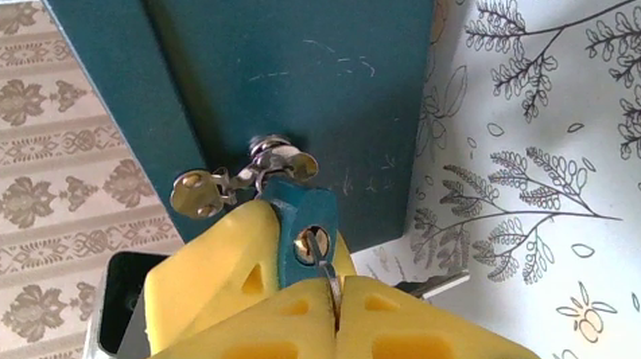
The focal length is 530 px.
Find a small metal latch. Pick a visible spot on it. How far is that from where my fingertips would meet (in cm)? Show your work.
Where the fingertips would meet: at (335, 304), depth ≈ 9.3 cm
Small metal latch: at (204, 192), depth ≈ 13.5 cm
Forward = object depth − fingertip depth = 13.5 − 9.3 = 4.2 cm
Right of the fingertips ≈ -3.3 cm
Down from the fingertips ≈ -1.3 cm
Straight-line distance = √(forward² + right² + down²) = √(4.2² + (-3.3)² + (-1.3)²) = 5.5 cm
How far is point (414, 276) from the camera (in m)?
0.207
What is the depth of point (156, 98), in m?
0.112
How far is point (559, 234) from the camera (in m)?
0.120
